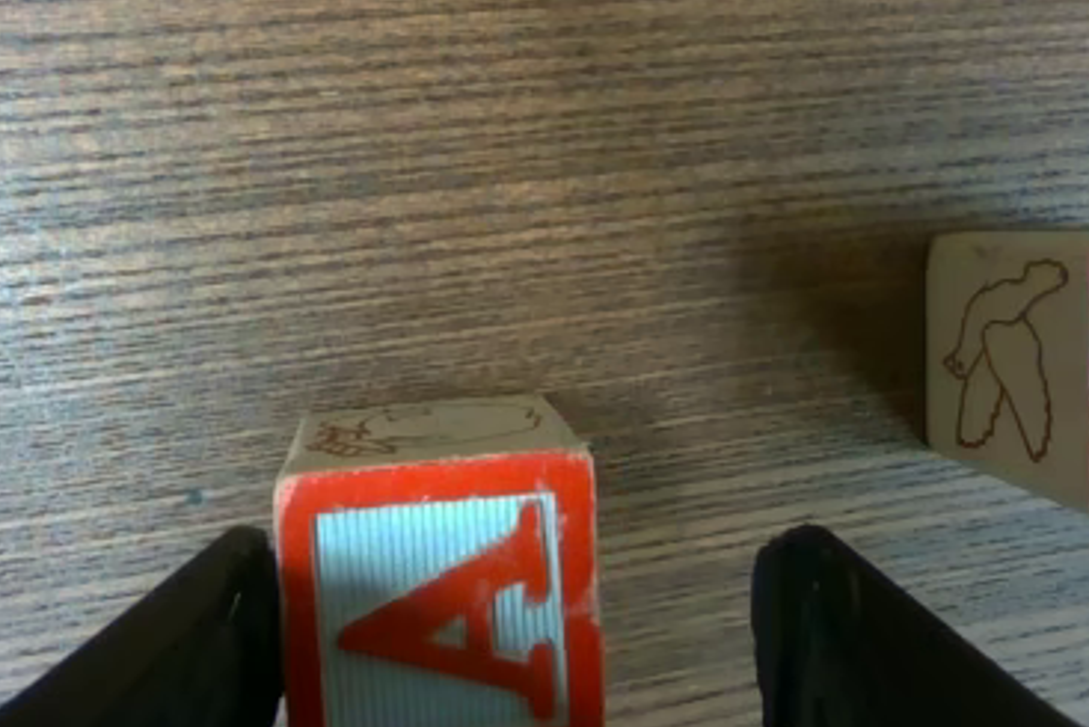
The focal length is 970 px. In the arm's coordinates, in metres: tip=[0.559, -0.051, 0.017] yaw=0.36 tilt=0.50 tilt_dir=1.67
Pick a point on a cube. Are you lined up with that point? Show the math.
Cube: at (437, 577)
Spot straight below the gripper: (528, 577)
Gap right in the picture ≈ -0.010 m
Gap up in the picture ≈ 0.003 m
Picture right, in the arm's axes = (cos(yaw), sin(yaw)) = (cos(0.36), sin(0.36)) = (0.936, 0.352)
Picture up, in the arm's axes = (-sin(yaw), cos(yaw)) = (-0.352, 0.936)
Move = gap right × picture right + gap up × picture up = -0.010 × (0.936, 0.352) + 0.003 × (-0.352, 0.936) = (-0.010, -0.001) m
New position = tip + move = (0.559, -0.051) + (-0.010, -0.001) = (0.549, -0.052) m
Distance to move = √((-0.010)² + (-0.001)²) = 0.010 m
Lined up (within 0.02 m)? 0.010 < 0.02, so yes
